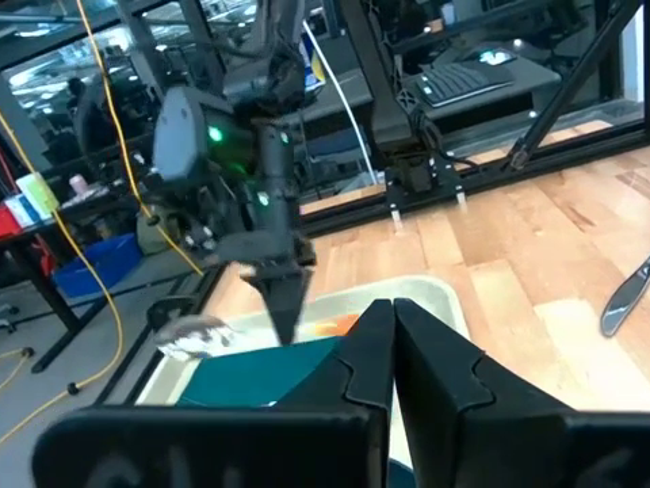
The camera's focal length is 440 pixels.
Operator: Tell me: pixel (113, 377) or pixel (221, 100), which is nearer the camera?
Robot: pixel (221, 100)
Operator: Which is nearer to the camera, would you say: pixel (0, 412) or pixel (396, 237)?
Robot: pixel (396, 237)
Operator: Is pixel (149, 73) nearer than 140 centimetres to the camera or not?
Robot: no
Operator: Camera-to-pixel (270, 61) range?
Robot: 41.0 centimetres
